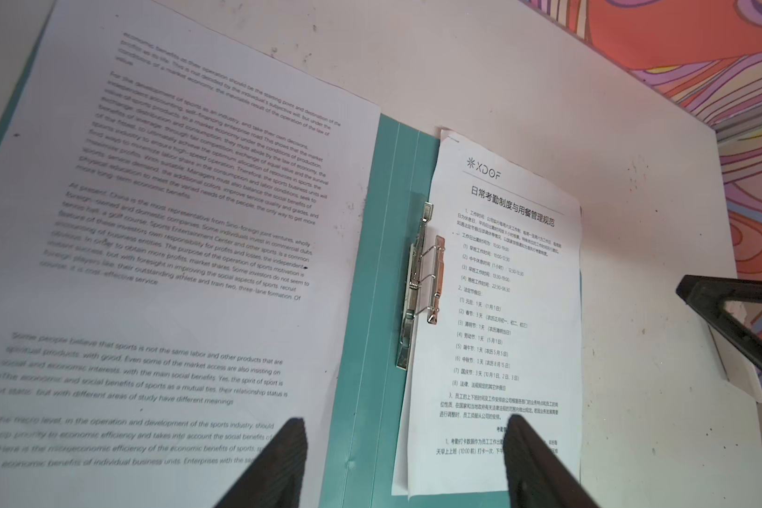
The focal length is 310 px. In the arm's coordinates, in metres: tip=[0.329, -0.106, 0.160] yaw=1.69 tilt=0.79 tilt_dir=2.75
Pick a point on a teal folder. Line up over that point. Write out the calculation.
Teal folder: pixel (358, 502)
Spot straight below the gripper: (305, 377)
Offset right in the picture ≈ 0.042 m
Offset up in the picture ≈ -0.084 m
Picture right, in the arm's axes = (cos(yaw), sin(yaw)) = (cos(1.69), sin(1.69)) = (-0.119, 0.993)
Picture up, in the arm's axes = (-sin(yaw), cos(yaw)) = (-0.993, -0.119)
Move = offset right × picture right + offset up × picture up = 0.042 × (-0.119, 0.993) + (-0.084) × (-0.993, -0.119) = (0.078, 0.052) m
New position = tip + move = (0.329, -0.106) + (0.078, 0.052) = (0.407, -0.054) m
Distance to move = √(0.078² + 0.052²) = 0.094 m
Already lined up (within 0.02 m)? 0.094 ≥ 0.02, so no
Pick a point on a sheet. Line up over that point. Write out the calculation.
Sheet: pixel (498, 356)
Spot straight below the gripper: (305, 377)
Offset right in the picture ≈ 0.180 m
Offset up in the picture ≈ 0.007 m
Picture right, in the arm's axes = (cos(yaw), sin(yaw)) = (cos(1.69), sin(1.69)) = (-0.119, 0.993)
Picture up, in the arm's axes = (-sin(yaw), cos(yaw)) = (-0.993, -0.119)
Move = offset right × picture right + offset up × picture up = 0.180 × (-0.119, 0.993) + 0.007 × (-0.993, -0.119) = (-0.028, 0.178) m
New position = tip + move = (0.329, -0.106) + (-0.028, 0.178) = (0.301, 0.072) m
Distance to move = √((-0.028)² + 0.178²) = 0.180 m
Already lined up (within 0.02 m)? 0.180 ≥ 0.02, so no
